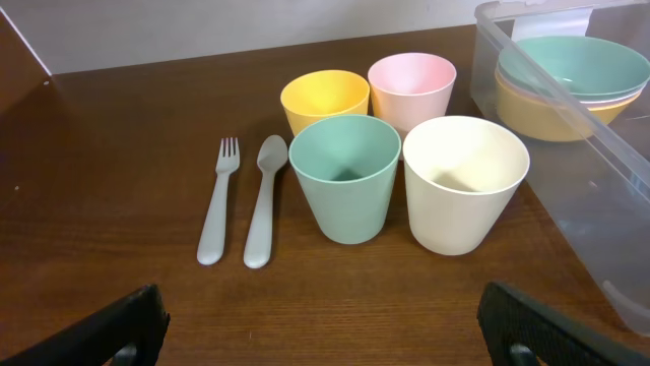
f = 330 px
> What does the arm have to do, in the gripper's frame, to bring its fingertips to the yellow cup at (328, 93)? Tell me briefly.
Go 0.2 cm right, 1.0 cm up and 25.6 cm forward.
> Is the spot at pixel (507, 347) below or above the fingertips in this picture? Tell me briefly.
The spot at pixel (507, 347) appears below the fingertips in the picture.
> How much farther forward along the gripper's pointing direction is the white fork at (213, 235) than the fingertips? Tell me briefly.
That'd be 17.0 cm.
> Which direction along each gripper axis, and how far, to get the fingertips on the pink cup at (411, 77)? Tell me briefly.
Roughly 8.4 cm right, 2.4 cm up and 26.4 cm forward.
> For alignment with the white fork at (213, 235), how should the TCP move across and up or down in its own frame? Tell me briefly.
Shift 9.9 cm left and 9.6 cm down.
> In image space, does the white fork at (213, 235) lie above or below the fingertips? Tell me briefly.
The white fork at (213, 235) appears above the fingertips in the frame.
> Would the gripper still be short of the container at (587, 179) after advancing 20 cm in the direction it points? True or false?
false
